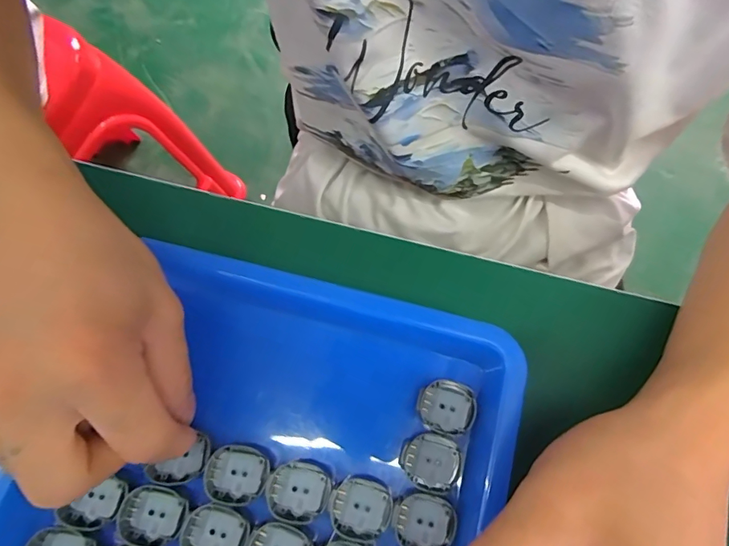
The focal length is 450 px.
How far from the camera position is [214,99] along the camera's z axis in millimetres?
1080

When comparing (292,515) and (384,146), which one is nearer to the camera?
(292,515)

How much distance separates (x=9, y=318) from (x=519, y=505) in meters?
0.186

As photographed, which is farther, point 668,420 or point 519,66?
point 519,66

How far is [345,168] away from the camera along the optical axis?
38.3 centimetres

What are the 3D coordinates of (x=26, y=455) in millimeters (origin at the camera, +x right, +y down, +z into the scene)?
(-113, 62, 162)

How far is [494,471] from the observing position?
197mm

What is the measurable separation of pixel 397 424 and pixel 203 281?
12.2 centimetres

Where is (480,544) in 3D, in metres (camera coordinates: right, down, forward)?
(0.041, 0.096, 0.156)

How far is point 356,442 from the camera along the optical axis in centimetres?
22.8

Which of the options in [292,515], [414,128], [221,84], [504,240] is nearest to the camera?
[292,515]

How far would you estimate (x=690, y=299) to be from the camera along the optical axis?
213mm

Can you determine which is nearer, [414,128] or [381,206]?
[414,128]

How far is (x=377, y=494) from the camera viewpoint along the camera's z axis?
21.1 cm

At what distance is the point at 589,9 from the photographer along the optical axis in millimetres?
178

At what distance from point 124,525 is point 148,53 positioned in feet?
4.057

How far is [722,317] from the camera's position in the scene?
0.607 feet

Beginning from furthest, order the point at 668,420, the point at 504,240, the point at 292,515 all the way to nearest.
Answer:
the point at 504,240, the point at 292,515, the point at 668,420

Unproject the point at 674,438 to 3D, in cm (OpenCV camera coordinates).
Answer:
(11.3, 6.1, 15.6)

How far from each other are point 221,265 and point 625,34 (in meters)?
0.214

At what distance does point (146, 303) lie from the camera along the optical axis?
0.187m

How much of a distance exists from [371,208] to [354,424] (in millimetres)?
192

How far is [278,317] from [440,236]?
16.0 cm
